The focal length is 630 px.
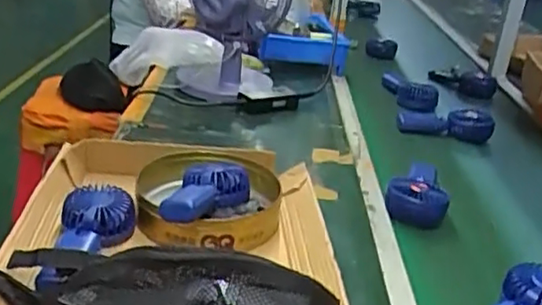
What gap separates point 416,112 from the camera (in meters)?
1.324

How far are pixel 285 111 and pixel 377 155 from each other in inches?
19.09

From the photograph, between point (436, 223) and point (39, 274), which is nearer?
point (39, 274)

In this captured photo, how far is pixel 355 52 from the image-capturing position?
172.1 cm

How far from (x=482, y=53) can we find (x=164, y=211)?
130.7 centimetres

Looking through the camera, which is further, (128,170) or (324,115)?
(324,115)

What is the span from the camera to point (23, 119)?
1.400 metres

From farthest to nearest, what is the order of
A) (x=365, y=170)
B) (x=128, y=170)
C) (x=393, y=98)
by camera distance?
(x=393, y=98) → (x=365, y=170) → (x=128, y=170)

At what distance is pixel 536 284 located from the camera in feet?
2.380

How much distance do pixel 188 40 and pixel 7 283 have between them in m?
0.789

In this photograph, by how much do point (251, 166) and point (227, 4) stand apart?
12.60 inches

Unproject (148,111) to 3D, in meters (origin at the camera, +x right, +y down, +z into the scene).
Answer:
(-0.220, -0.074, 1.115)

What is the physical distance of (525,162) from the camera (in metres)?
1.160

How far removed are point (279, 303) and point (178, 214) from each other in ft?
0.493

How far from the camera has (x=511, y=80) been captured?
1.569 m

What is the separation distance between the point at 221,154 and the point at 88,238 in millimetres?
246

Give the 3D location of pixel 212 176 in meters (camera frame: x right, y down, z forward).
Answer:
(-0.074, 0.030, 0.784)

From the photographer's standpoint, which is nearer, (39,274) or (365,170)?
(39,274)

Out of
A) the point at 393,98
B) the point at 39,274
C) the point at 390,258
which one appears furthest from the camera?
the point at 393,98

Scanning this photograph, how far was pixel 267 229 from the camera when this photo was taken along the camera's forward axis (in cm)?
77.7

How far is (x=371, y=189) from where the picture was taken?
3.103 ft

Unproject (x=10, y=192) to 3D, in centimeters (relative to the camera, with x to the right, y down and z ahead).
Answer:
(-82.3, 12.6, 195.3)

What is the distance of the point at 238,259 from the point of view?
1.868ft
